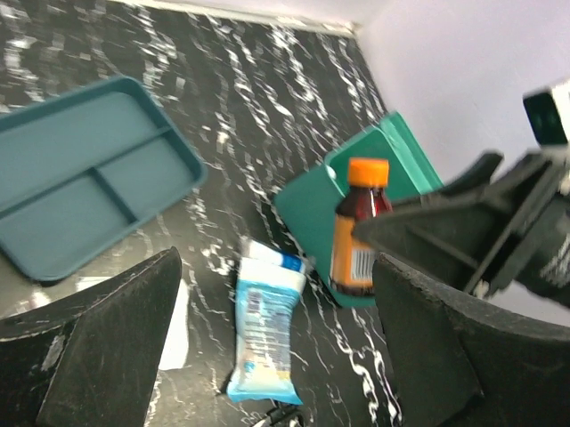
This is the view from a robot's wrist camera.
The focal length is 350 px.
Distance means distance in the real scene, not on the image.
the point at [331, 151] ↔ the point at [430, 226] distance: 16.5 in
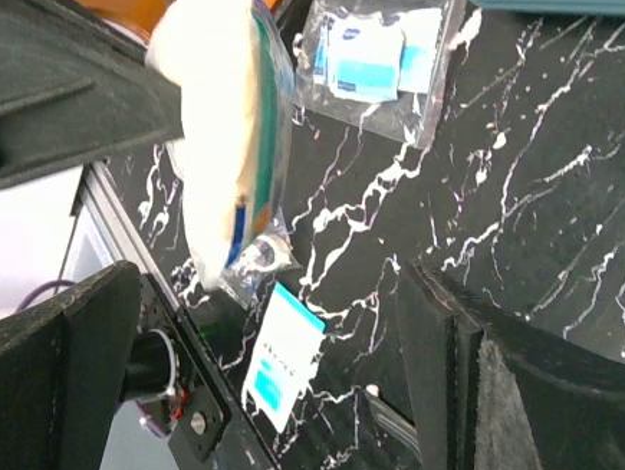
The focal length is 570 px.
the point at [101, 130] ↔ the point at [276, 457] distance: 13.8 in
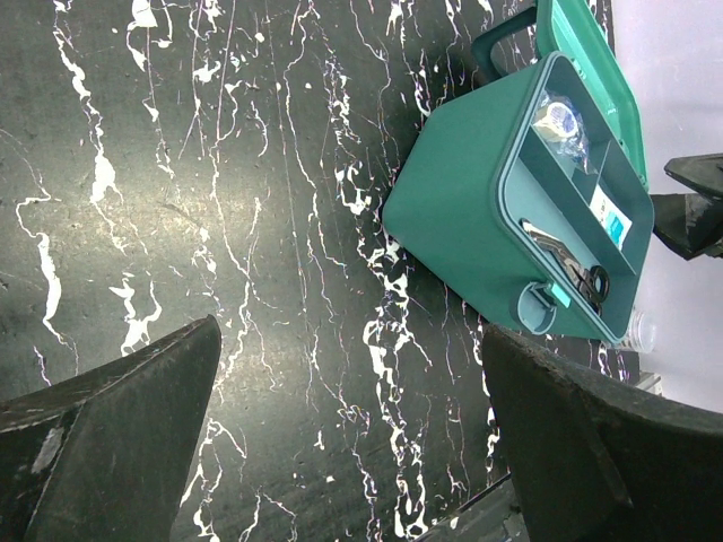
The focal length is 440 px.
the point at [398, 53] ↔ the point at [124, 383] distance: 15.6 in
